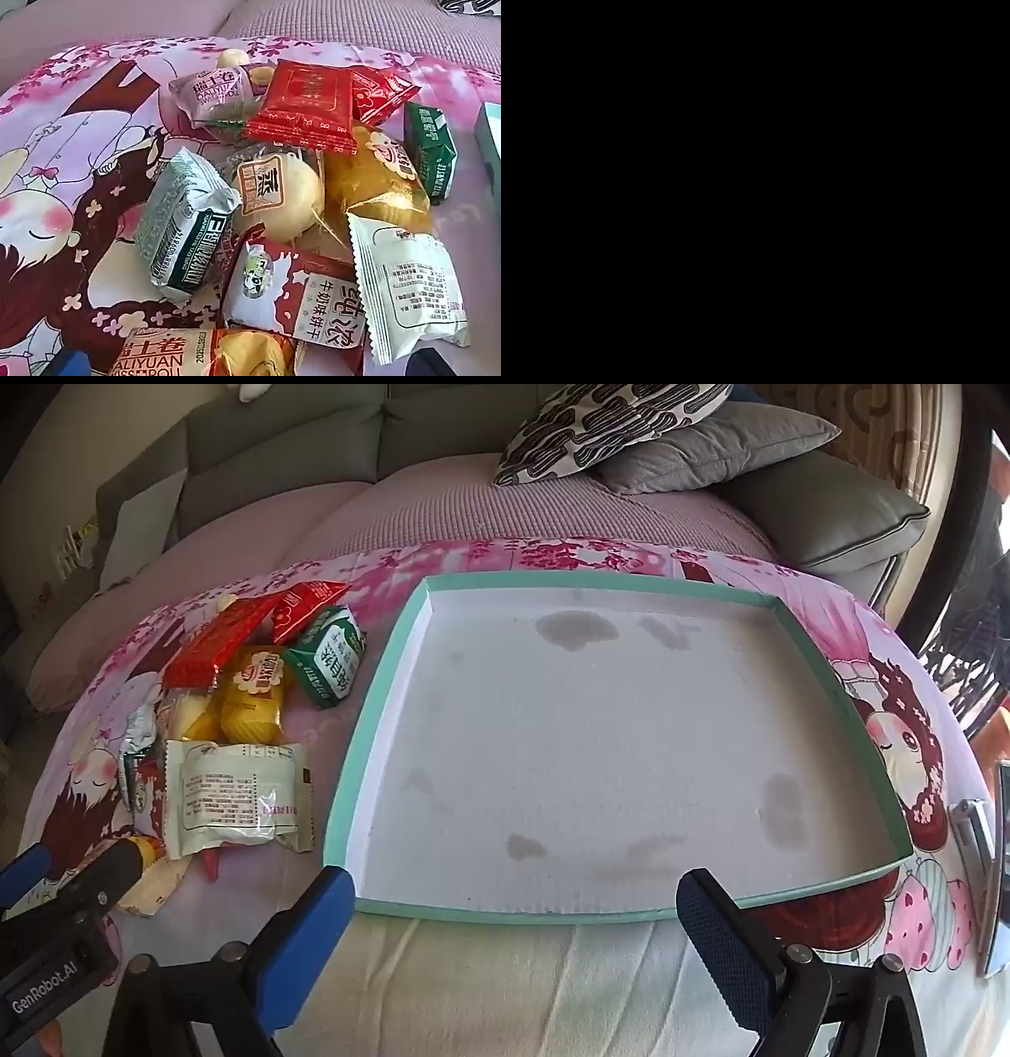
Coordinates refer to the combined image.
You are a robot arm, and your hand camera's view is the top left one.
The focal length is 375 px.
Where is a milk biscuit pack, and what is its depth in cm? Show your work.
Pixel: (296, 305)
Endpoints: (289, 336), (321, 255)
Size in pixels = √((321 − 289)² + (336 − 255)²) = 87 px
True size ≈ 3.9 cm
Depth = focal length × true size ÷ size in pixels = 375 × 3.9 ÷ 87 = 16.8 cm
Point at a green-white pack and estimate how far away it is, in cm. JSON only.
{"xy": [181, 226], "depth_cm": 17.6}
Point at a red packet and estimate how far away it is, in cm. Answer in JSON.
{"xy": [308, 105], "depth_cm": 20.6}
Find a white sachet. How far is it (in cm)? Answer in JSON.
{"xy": [411, 287], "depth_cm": 14.7}
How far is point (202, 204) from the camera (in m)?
0.18
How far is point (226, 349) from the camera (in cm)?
14.2
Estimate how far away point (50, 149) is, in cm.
27.7
